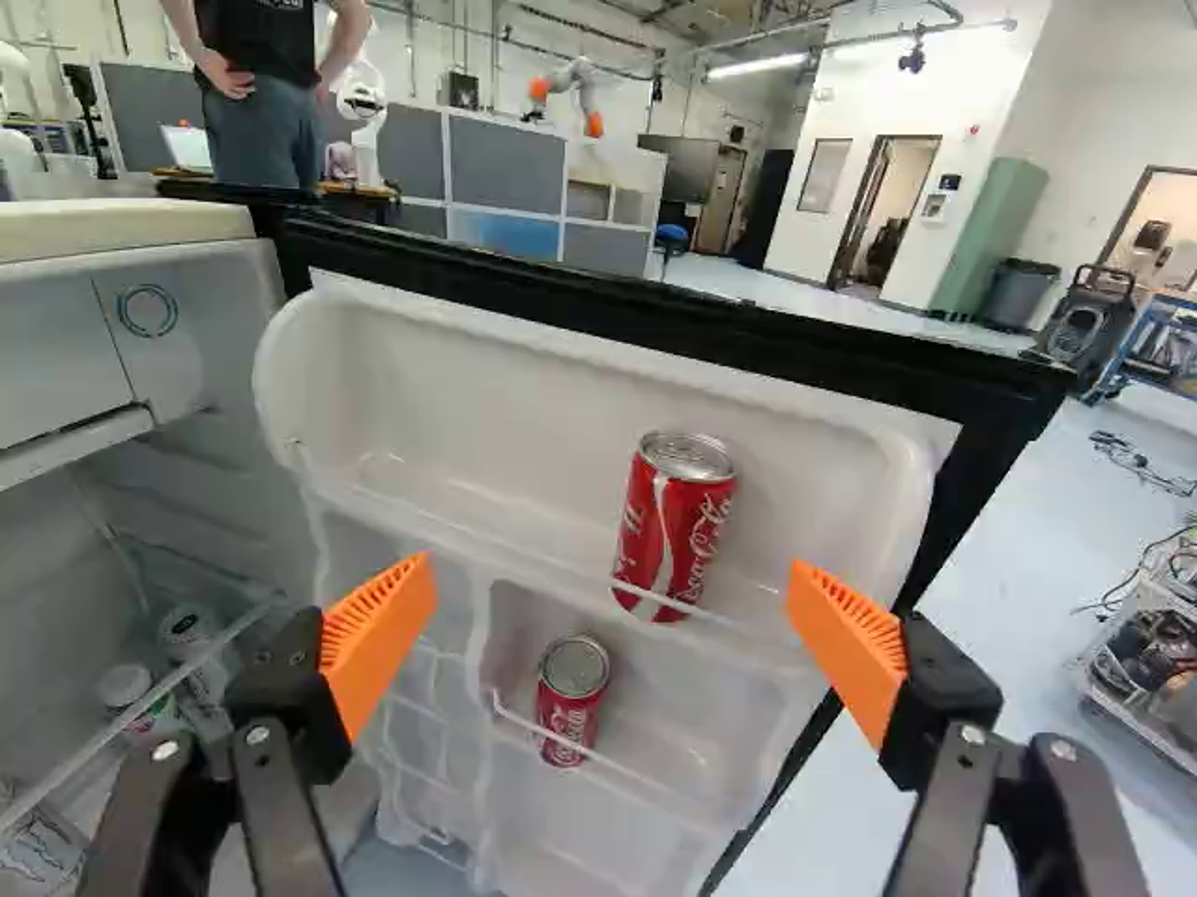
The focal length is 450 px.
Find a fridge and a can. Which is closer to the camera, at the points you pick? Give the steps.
Fridge: pixel (268, 400), depth ≈ 27.8 cm
Can: pixel (683, 471), depth ≈ 22.0 cm
Comparison: 22.0 < 27.8
Answer: can
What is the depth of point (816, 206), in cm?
682.8
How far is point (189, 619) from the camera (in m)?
0.494
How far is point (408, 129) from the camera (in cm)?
274.7
